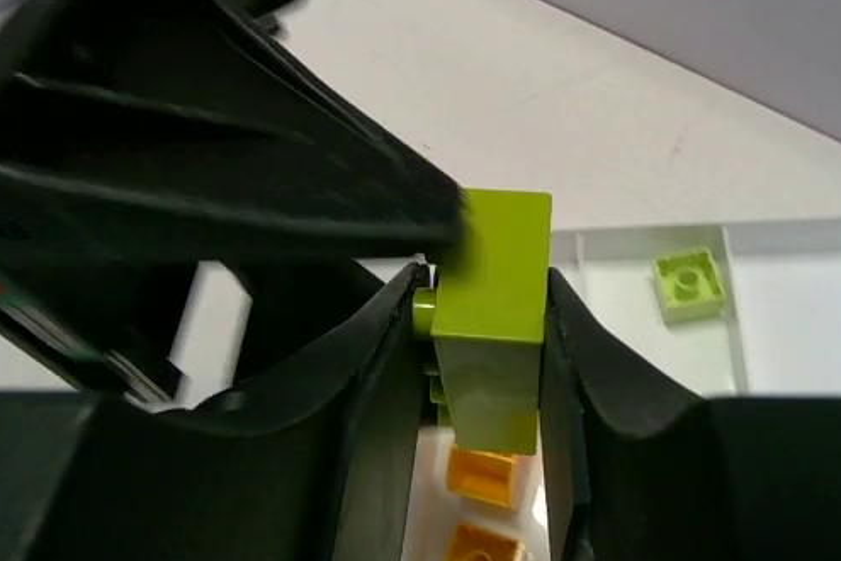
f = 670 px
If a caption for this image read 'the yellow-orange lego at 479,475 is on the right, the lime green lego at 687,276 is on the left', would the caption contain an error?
yes

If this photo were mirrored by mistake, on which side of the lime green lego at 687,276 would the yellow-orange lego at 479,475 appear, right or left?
right

